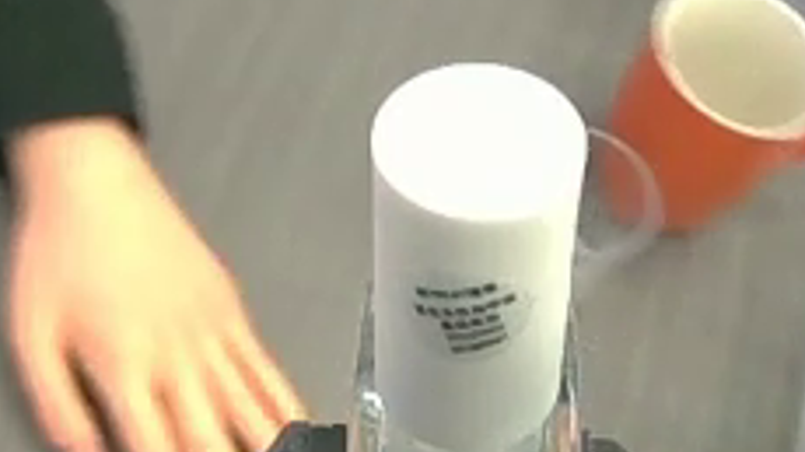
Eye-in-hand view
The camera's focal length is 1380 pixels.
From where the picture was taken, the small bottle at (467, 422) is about 11.3 cm away.
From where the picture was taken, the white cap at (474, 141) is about 9.8 cm away.
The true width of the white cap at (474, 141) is 1.4 cm.
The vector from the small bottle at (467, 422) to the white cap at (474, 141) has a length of 2.6 cm.
